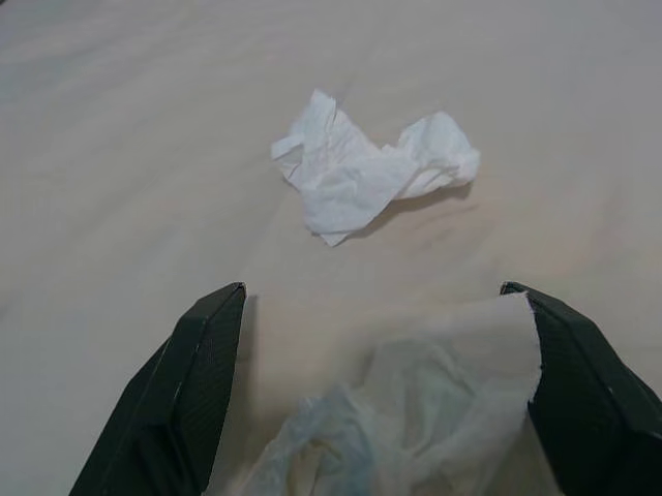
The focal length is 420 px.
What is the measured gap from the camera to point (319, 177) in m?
0.137

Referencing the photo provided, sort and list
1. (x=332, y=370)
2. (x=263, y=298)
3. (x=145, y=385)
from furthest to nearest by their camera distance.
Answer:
(x=263, y=298) > (x=332, y=370) > (x=145, y=385)

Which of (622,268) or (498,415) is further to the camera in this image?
(622,268)

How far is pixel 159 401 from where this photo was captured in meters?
0.066

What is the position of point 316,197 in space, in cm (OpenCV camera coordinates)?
(-0.6, -1.4, 13.3)

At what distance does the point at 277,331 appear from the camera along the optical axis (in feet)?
0.362

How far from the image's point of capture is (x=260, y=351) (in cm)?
10.6

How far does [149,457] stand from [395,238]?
0.083 m

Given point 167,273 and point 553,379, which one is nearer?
point 553,379

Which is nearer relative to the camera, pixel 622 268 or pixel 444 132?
pixel 622 268

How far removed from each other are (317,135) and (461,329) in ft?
0.280

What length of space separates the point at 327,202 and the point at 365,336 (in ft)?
0.160

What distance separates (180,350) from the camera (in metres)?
0.074

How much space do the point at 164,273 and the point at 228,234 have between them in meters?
0.023

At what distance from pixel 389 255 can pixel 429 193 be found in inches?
0.94

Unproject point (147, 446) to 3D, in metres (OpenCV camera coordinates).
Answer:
(-0.029, 0.031, 0.063)

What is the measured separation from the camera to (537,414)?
79 millimetres

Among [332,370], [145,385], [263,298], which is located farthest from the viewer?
[263,298]

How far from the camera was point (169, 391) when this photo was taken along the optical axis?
6.7 cm

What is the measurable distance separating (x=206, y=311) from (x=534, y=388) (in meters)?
0.067

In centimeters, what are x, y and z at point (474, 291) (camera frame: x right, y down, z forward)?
(3.4, 1.2, 10.0)

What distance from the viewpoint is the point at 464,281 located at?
107 mm

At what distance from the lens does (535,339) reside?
8.2cm
